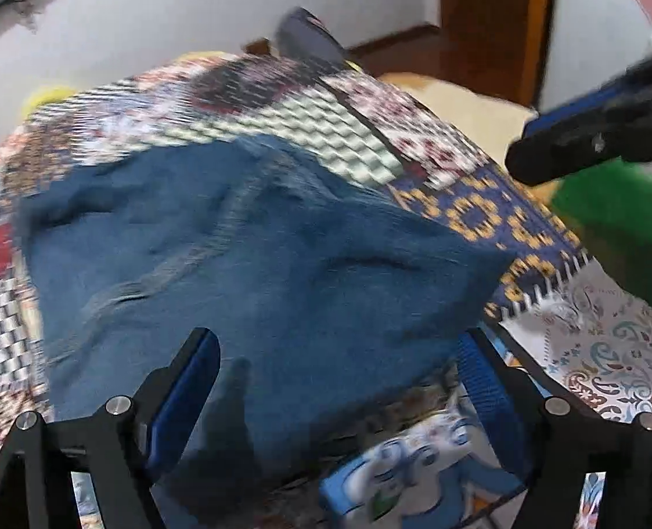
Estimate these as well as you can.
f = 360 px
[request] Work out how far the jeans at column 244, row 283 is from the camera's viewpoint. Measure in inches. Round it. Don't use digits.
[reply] seven inches
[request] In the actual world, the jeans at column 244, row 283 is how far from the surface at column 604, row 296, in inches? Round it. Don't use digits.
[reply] nine inches
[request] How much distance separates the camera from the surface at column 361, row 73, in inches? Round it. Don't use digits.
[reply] eighteen inches
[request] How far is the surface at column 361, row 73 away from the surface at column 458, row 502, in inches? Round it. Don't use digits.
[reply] nineteen inches
